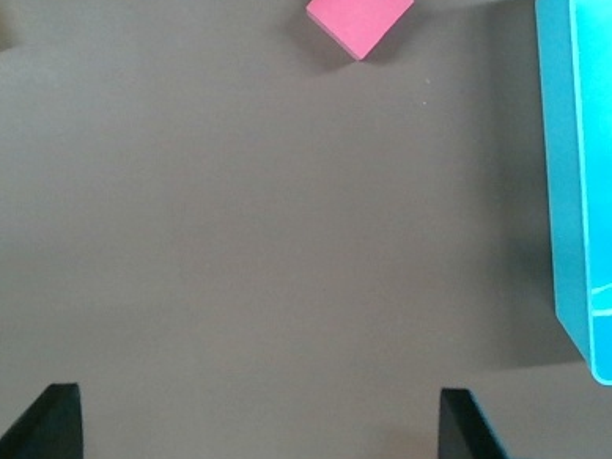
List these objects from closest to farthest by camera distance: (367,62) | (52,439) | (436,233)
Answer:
(52,439) < (367,62) < (436,233)

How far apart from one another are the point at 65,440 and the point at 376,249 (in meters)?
0.434

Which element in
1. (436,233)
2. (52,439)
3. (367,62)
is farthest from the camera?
(436,233)

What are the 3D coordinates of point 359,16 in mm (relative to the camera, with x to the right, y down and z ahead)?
(41, -165, 458)

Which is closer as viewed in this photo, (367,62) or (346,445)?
(367,62)

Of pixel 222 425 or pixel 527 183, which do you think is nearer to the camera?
pixel 527 183

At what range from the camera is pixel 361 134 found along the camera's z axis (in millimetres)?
536

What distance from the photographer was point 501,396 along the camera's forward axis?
1.950 feet

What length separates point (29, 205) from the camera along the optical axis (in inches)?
22.06

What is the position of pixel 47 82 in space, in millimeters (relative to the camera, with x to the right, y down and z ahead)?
(-230, -131, 532)

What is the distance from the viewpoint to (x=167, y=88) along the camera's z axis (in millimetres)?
531

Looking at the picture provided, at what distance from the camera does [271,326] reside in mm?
583

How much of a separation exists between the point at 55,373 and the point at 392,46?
444 mm

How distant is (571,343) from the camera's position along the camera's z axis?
1.900 ft

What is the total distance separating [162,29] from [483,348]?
0.414 metres

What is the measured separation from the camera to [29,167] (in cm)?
55.2

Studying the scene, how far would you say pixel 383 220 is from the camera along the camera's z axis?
555mm

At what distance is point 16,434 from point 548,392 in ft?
1.834

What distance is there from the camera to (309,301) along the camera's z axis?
576 millimetres

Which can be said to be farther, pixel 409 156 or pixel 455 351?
pixel 455 351

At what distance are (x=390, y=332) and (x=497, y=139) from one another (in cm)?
20.4

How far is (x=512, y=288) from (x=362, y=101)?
222mm

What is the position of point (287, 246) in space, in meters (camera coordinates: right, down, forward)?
(-0.017, 0.014, 0.563)
